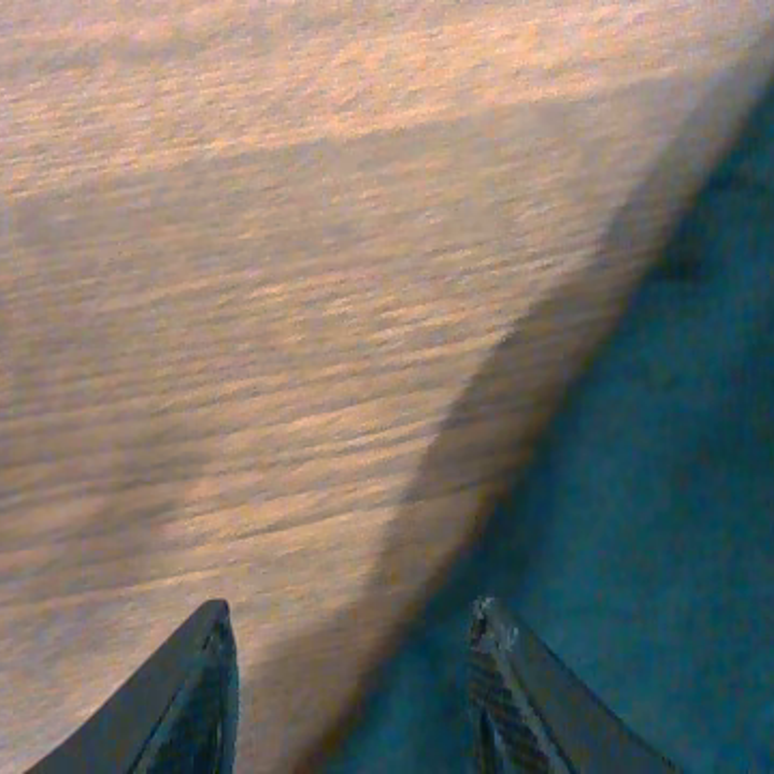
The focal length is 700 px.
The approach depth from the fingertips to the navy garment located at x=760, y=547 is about 6 centimetres.
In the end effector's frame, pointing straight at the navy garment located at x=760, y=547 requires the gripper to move down.
